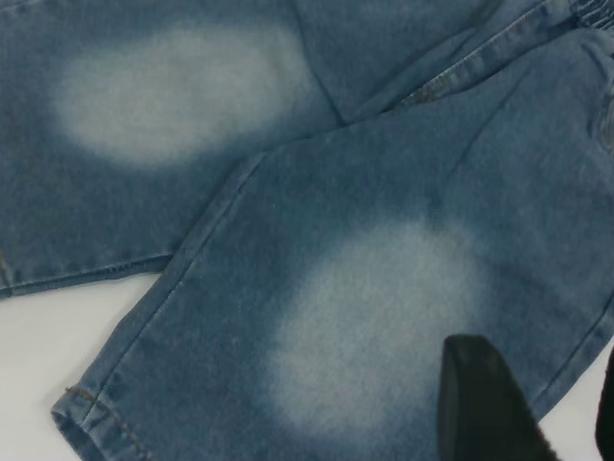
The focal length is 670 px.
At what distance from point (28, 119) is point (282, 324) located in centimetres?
21.6

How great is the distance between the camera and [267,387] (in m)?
0.398

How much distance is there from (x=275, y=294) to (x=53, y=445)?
15.2 centimetres

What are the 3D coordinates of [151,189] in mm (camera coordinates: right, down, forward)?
(-102, -27, 437)

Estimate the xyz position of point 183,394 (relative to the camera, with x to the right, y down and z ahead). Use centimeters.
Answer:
(-7.2, 9.6, 39.2)

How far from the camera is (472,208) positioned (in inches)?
17.73

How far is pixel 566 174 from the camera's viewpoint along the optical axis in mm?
463

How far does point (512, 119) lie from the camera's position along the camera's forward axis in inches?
18.62

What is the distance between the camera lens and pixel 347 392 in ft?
1.316

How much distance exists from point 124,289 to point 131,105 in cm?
12.9

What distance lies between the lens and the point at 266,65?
48.6cm

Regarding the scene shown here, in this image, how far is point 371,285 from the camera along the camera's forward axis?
0.425 metres

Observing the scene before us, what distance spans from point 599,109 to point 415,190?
0.486 feet

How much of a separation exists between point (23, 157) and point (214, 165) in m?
0.122

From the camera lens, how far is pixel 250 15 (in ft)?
1.637

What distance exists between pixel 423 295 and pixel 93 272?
206 mm

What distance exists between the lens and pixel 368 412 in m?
0.399

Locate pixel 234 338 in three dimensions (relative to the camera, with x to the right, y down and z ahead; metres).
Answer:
(-0.044, 0.065, 0.404)
